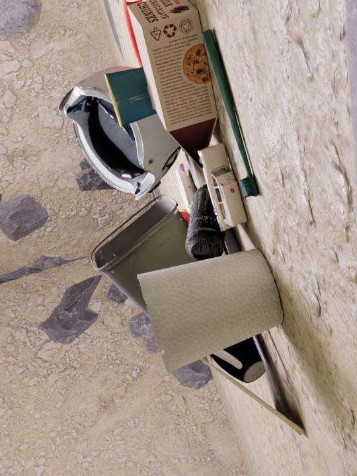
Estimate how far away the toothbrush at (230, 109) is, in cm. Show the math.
Opposite edges: (205, 31), (252, 196)
Physical span across the view: about 19.1 cm
Apparent span = sqrt((252 - 205)^2 + (196 - 31)^2) = 172 px
Focal length: about 610 px
Distance = focal length * physical span / apparent span = 610 * 19.1 / 172 = 67.7 cm
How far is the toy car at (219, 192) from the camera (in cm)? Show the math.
Opposite edges: (209, 146), (236, 226)
Physical span across the view: about 11.1 cm
Apparent span = sqrt((236 - 209)^2 + (226 - 146)^2) = 84 px
Distance = focal length * physical span / apparent span = 610 * 11.1 / 84 = 80.6 cm
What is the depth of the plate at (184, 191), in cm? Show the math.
Opposite edges: (177, 169), (190, 212)
Physical span across the view: about 9.7 cm
Apparent span = sqrt((190 - 177)^2 + (212 - 169)^2) = 45 px
Distance = focal length * physical span / apparent span = 610 * 9.7 / 45 = 131.5 cm
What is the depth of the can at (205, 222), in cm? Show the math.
Opposite edges: (201, 186), (215, 257)
Physical span across the view: about 10.3 cm
Apparent span = sqrt((215 - 201)^2 + (257 - 186)^2) = 72 px
Distance = focal length * physical span / apparent span = 610 * 10.3 / 72 = 87.3 cm
